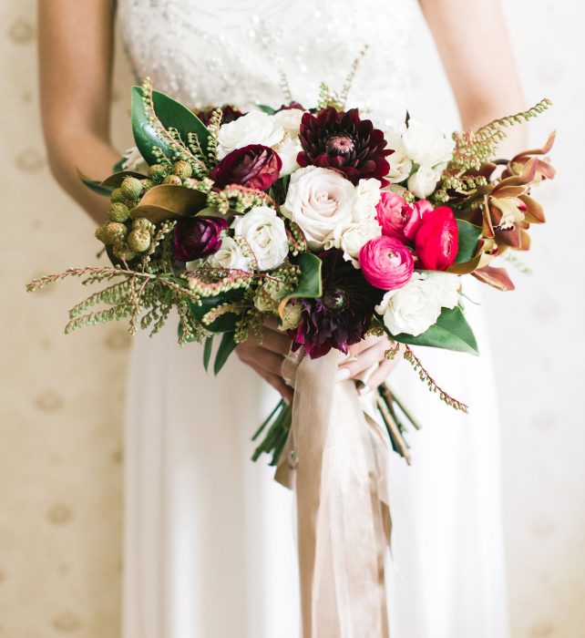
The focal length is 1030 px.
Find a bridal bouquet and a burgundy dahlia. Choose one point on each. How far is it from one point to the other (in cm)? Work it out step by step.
Bridal bouquet: at (305, 230), depth ≈ 85.6 cm
Burgundy dahlia: at (336, 308), depth ≈ 85.7 cm
Difference across the image ≈ 7.0 cm
Depth difference = 85.7 − 85.6 = 0.1 cm
Distance = √(difference across the image² + depth difference²) = √(7.0² + 0.1²) = 7.0 cm
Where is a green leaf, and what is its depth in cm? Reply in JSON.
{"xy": [445, 334], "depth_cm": 89.0}
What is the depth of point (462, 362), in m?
1.193
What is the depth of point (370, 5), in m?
1.180
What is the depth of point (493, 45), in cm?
121.6
